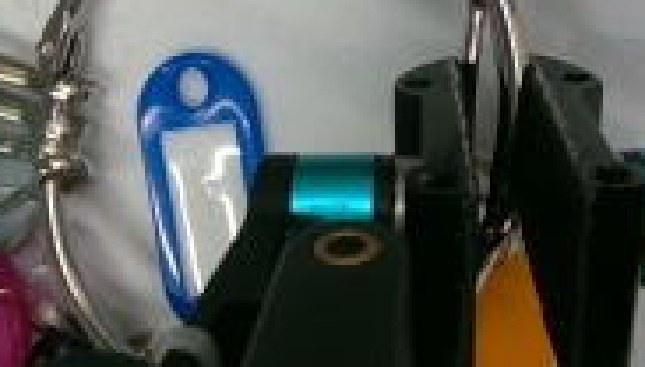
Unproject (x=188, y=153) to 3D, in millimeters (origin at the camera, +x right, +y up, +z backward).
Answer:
(-22, 5, -135)

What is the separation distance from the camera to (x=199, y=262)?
0.449 ft

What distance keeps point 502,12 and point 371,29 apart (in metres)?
0.03

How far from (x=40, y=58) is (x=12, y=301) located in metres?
0.04

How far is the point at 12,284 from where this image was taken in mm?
149

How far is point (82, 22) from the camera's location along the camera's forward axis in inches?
5.48

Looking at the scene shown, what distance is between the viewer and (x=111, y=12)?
0.14 metres

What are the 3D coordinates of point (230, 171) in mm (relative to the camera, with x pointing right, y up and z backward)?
(-15, 2, -132)

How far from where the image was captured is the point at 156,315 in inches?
5.69

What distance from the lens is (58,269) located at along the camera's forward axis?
14.6 centimetres

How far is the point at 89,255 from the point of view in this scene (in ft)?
0.49

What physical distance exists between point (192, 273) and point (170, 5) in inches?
1.81

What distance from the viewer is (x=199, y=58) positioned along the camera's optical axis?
0.13 meters
